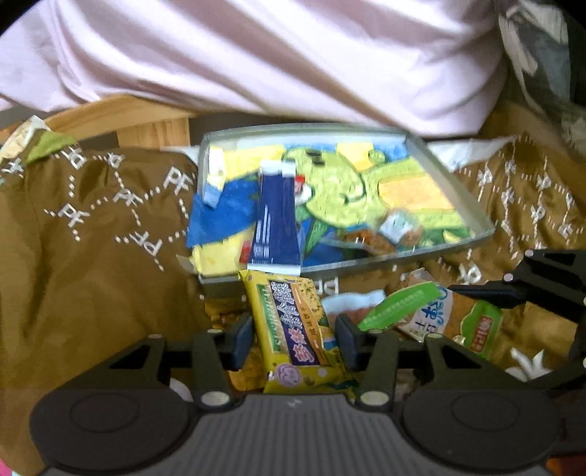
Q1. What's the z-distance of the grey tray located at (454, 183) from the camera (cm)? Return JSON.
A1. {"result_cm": 34.1}

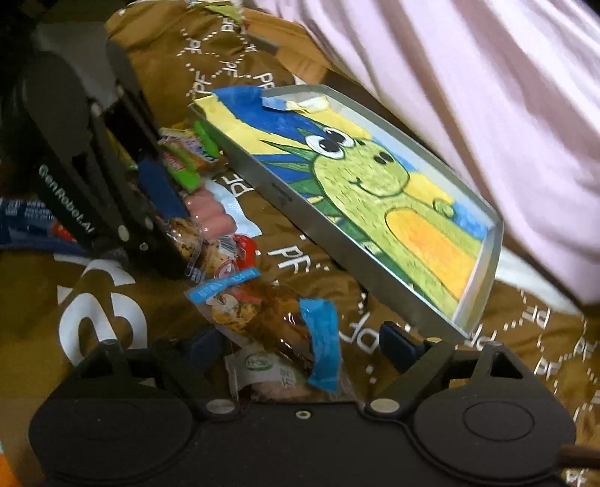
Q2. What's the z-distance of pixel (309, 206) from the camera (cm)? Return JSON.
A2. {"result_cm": 20.8}

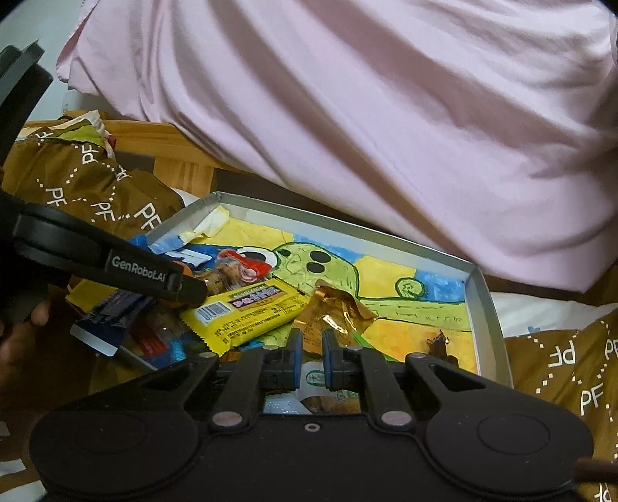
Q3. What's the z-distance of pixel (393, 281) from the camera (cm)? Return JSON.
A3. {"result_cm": 30.9}

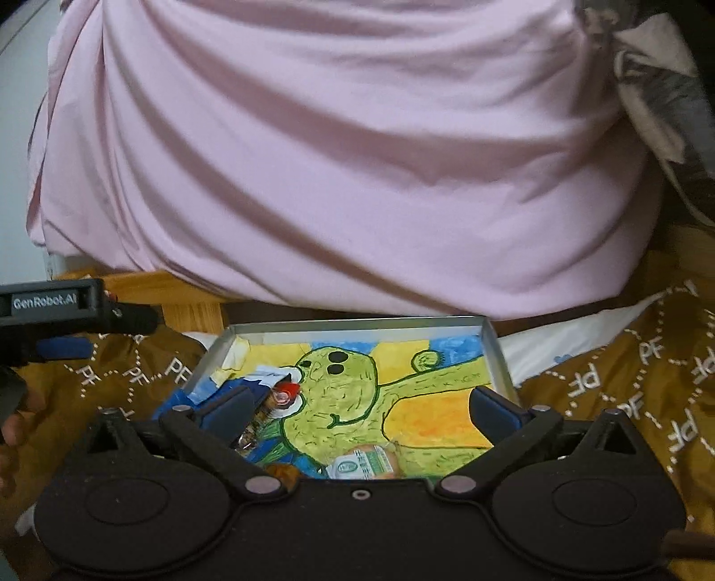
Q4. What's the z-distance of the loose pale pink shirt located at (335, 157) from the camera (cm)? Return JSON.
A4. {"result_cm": 41.3}

